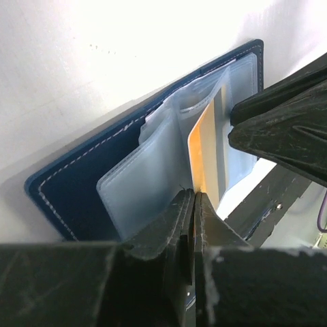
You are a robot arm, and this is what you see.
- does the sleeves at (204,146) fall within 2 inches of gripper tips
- yes
